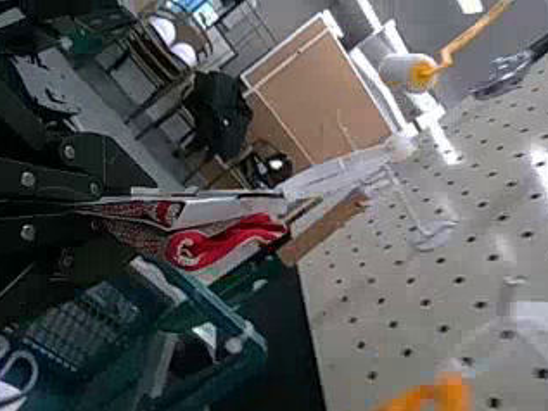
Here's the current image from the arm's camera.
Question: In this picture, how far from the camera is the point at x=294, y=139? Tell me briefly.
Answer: 3.62 m.

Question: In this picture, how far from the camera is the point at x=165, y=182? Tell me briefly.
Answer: 3.00 m.

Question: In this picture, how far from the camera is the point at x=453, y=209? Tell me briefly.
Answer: 0.36 m.

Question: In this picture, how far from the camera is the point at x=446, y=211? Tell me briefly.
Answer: 0.36 m.

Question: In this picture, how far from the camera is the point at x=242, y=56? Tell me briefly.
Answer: 4.78 m.

